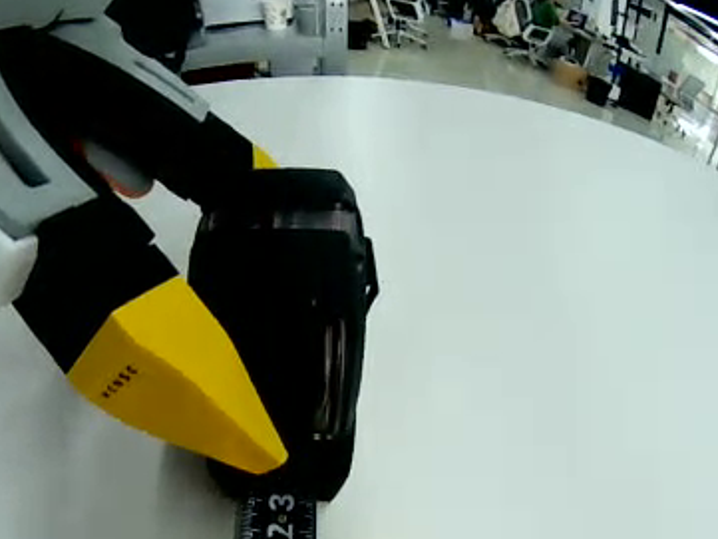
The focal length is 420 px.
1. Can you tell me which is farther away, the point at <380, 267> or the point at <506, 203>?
the point at <506, 203>
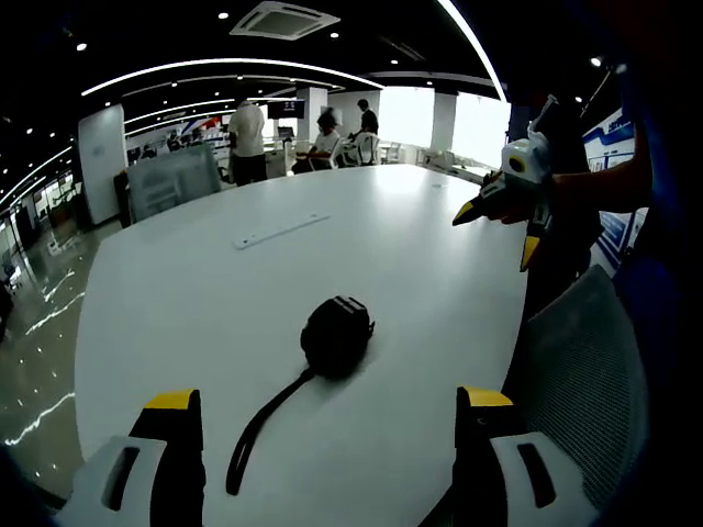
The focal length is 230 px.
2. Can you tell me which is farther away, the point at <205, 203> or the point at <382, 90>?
the point at <382, 90>
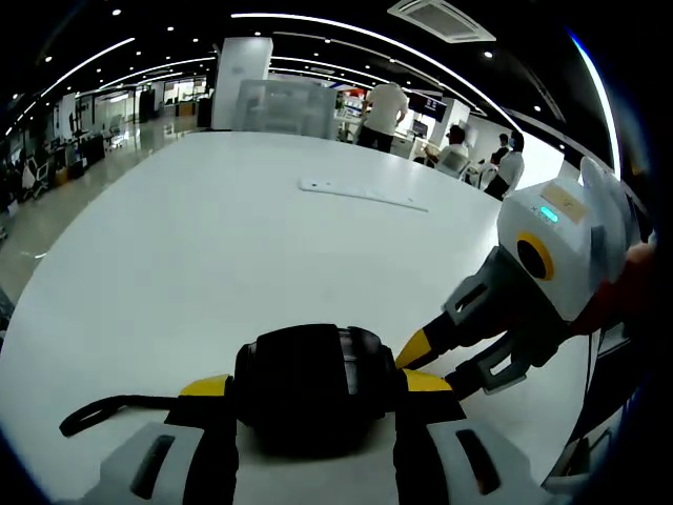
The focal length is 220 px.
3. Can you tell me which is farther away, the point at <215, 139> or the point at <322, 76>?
the point at <322, 76>
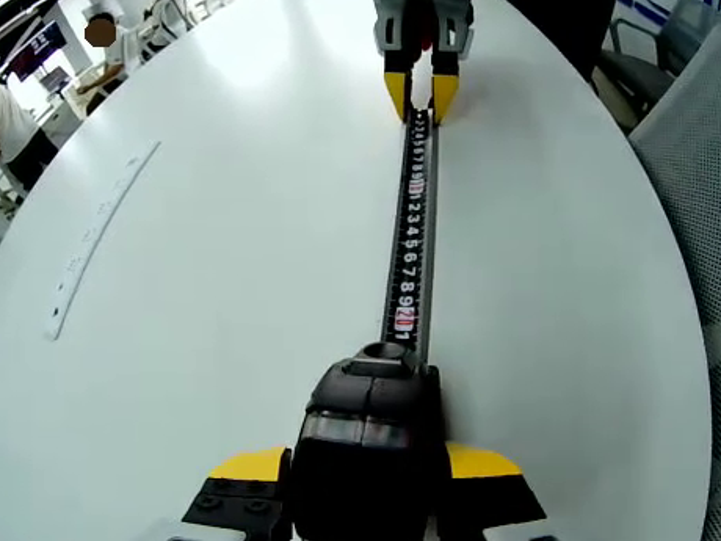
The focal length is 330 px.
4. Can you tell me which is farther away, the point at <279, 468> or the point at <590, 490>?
the point at <590, 490>
